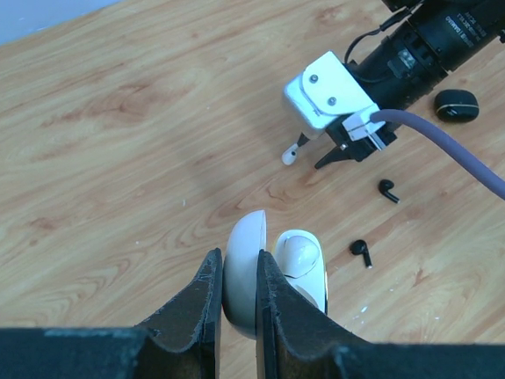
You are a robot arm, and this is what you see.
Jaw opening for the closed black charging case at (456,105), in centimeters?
5.4
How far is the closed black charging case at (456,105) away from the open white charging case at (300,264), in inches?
17.0
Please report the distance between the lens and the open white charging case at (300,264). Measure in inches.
5.9
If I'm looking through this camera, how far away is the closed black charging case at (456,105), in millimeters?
472
